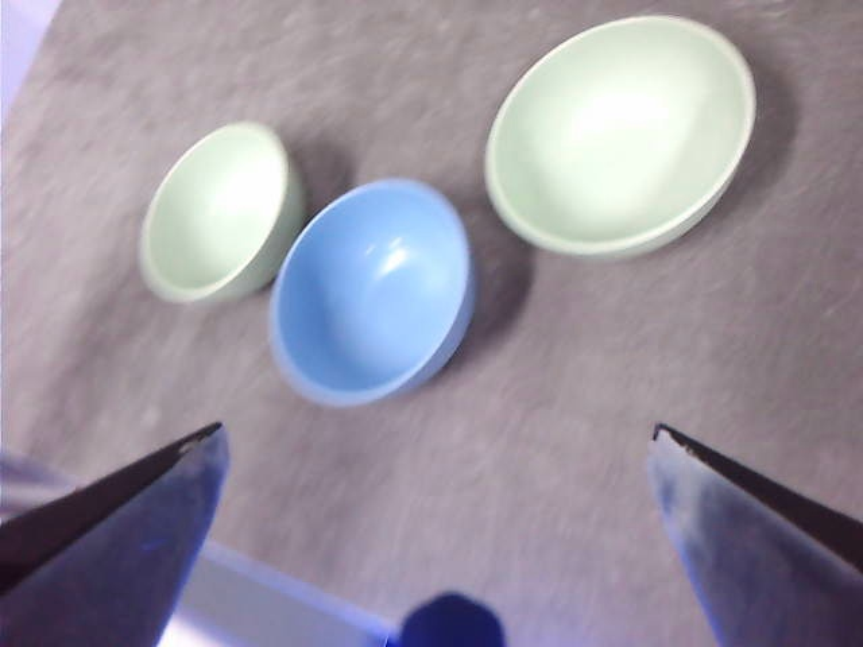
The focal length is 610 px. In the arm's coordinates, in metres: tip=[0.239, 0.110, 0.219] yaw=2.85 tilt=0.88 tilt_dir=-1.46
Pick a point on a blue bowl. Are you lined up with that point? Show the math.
Blue bowl: pixel (372, 295)
Where the gripper would land if lowered vertically: (614, 527)
Offset right in the image ≈ -0.146 m
Offset up in the image ≈ 0.157 m
Image right, in the arm's axes = (cos(yaw), sin(yaw)) = (cos(2.85), sin(2.85)) = (-0.958, 0.287)
Image up, in the arm's axes = (-sin(yaw), cos(yaw)) = (-0.287, -0.958)
Move = offset right × image right + offset up × image up = -0.146 × (-0.958, 0.287) + 0.157 × (-0.287, -0.958) = (0.095, -0.192) m
Target = tip + move = (0.239, 0.110) + (0.095, -0.192) = (0.334, -0.082) m
Distance to move = √(0.095² + (-0.192)²) = 0.214 m
Lined up (within 0.02 m)? 0.214 ≥ 0.02, so no
